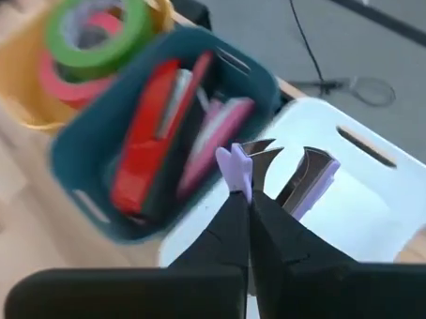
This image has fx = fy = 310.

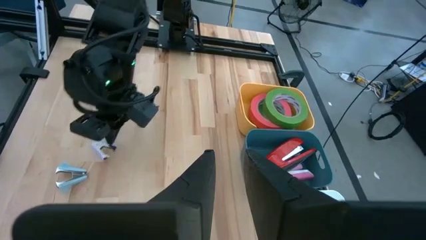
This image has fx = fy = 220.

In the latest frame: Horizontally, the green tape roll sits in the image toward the right.
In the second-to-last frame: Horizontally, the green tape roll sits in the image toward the left.
